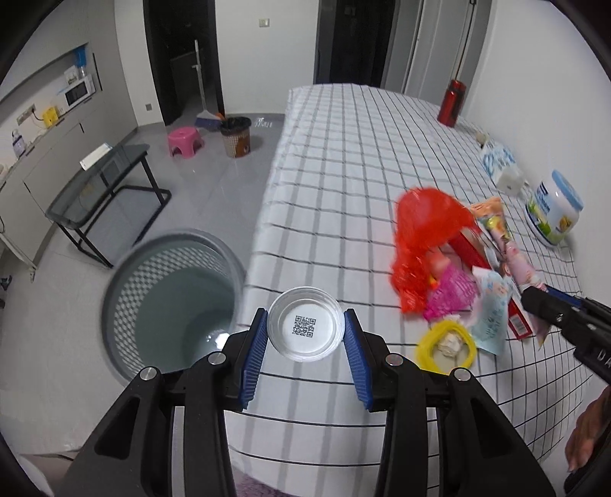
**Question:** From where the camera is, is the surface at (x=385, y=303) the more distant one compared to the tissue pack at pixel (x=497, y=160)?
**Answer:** No

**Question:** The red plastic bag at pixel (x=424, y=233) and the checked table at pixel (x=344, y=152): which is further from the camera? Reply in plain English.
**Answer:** When the red plastic bag at pixel (x=424, y=233) and the checked table at pixel (x=344, y=152) are compared by camera distance, the farther is the checked table.

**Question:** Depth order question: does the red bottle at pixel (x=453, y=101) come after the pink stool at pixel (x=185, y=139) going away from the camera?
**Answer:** No

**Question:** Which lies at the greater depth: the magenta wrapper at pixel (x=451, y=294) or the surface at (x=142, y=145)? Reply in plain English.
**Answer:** As for the magenta wrapper at pixel (x=451, y=294) and the surface at (x=142, y=145), the farther away is the surface at (x=142, y=145).

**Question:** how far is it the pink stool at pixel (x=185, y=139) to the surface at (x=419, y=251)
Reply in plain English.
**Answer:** As the crow flies, the pink stool at pixel (x=185, y=139) to the surface at (x=419, y=251) is 198.7 cm.

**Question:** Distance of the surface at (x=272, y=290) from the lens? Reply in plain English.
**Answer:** The distance between the lens and the surface at (x=272, y=290) is 26.8 cm.

